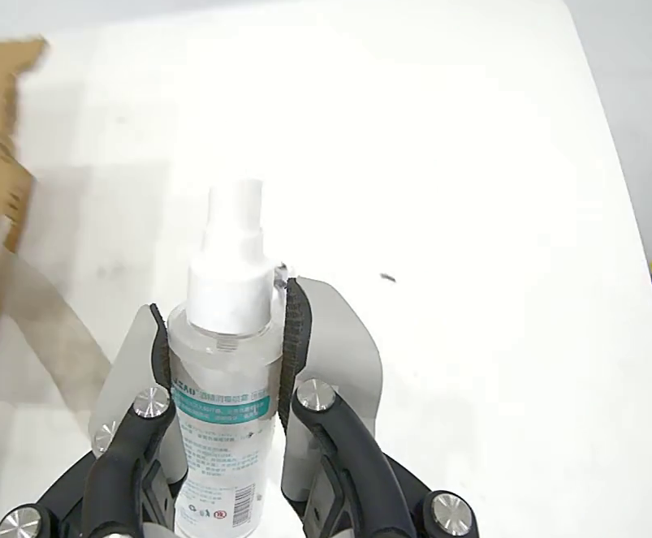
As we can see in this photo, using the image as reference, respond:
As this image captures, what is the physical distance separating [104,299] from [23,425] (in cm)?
11.6

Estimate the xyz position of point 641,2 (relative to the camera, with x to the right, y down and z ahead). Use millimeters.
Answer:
(1041, -880, 1379)

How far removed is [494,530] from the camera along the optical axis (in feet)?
0.778

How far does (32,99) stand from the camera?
39.8cm

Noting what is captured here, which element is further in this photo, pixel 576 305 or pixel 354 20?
pixel 354 20

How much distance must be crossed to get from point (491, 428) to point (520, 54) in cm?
32.7

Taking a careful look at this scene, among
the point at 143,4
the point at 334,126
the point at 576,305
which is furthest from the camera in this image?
the point at 143,4

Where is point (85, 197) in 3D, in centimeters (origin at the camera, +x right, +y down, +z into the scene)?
(-22.6, -6.7, 34.5)

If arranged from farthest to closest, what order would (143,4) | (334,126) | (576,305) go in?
1. (143,4)
2. (334,126)
3. (576,305)

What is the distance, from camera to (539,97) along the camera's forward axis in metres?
0.360

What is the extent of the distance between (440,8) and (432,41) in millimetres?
45

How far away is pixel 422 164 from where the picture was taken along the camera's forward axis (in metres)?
0.340

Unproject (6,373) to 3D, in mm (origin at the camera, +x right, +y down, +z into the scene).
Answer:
(-265, 86, 284)

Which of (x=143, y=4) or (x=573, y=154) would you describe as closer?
(x=573, y=154)

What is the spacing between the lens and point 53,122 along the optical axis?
38.3cm

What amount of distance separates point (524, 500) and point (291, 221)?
0.253 m

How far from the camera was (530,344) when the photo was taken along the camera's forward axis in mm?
281

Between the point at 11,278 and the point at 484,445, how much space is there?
1.311 feet

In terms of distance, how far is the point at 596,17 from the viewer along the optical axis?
4.459 ft

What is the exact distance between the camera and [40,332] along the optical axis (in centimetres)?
29.6

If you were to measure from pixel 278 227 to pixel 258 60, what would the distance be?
0.191 metres

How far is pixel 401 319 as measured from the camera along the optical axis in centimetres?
29.1

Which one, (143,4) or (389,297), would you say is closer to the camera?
(389,297)
